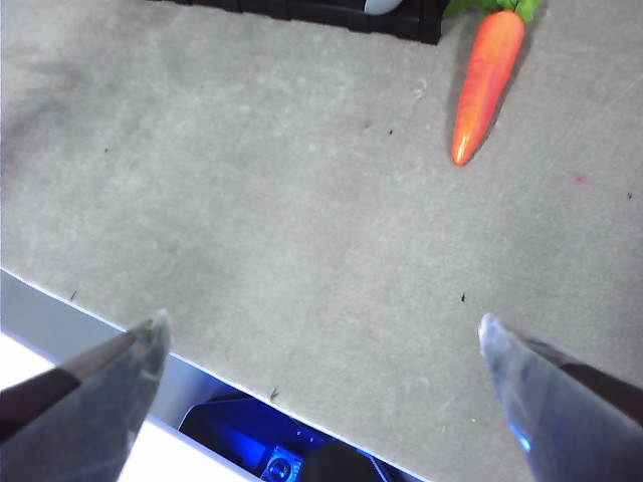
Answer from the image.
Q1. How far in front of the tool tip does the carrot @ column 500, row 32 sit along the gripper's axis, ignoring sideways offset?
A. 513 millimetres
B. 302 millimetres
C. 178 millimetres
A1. B. 302 millimetres

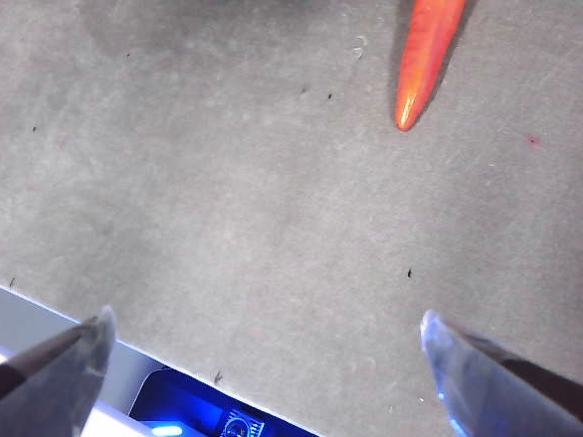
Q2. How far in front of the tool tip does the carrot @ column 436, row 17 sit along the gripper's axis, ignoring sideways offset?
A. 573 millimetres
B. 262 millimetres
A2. B. 262 millimetres

